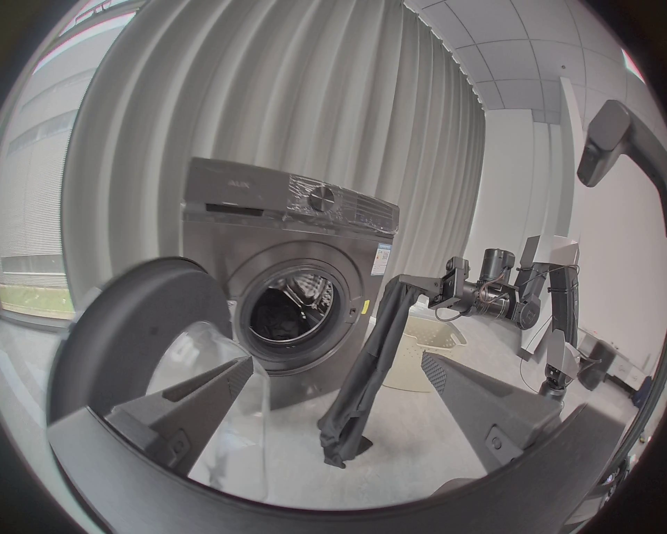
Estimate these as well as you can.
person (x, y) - No person in this image
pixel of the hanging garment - (368, 368)
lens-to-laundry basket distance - 95 cm
